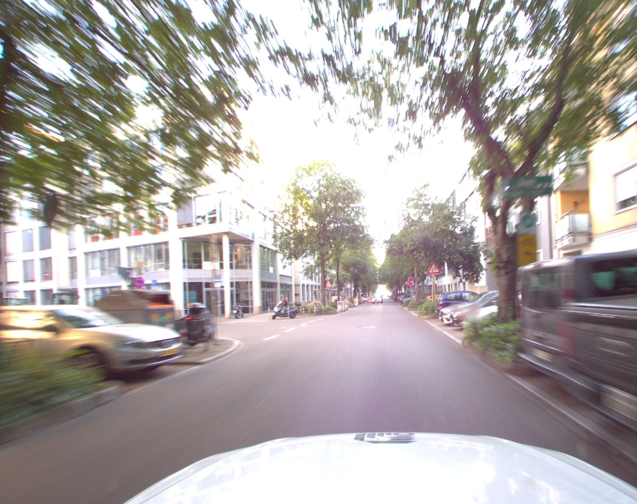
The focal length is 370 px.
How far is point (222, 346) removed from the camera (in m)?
12.0

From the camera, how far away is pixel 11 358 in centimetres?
581

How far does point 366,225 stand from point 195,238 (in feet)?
50.4

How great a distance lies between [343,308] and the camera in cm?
3681

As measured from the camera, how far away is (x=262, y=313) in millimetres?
34939

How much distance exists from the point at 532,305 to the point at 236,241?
30.9 m

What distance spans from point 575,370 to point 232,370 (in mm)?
6636

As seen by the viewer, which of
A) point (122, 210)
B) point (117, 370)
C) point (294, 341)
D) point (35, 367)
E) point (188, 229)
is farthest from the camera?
point (188, 229)

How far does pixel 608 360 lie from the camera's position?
2577mm

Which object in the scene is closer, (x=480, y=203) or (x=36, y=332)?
(x=36, y=332)

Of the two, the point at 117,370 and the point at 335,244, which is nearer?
the point at 117,370

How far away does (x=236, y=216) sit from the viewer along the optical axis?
3132 centimetres

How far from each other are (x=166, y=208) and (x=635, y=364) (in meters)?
9.55

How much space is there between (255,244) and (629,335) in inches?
1319

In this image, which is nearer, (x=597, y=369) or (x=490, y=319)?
(x=597, y=369)

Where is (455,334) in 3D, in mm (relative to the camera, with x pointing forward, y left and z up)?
(12400, -4943, -2869)

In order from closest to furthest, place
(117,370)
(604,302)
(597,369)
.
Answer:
(597,369), (604,302), (117,370)

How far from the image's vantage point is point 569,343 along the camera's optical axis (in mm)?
3238

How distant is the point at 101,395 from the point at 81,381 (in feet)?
1.16

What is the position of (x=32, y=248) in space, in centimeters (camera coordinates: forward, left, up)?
(4360, 2864, 9)

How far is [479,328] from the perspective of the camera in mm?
8907

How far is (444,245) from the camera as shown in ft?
67.8

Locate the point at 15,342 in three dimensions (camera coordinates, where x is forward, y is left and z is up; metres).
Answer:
(5.99, 4.26, -1.31)
